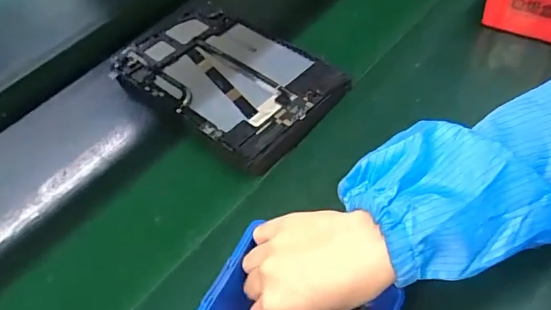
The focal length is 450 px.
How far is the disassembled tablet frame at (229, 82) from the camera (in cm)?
51.6
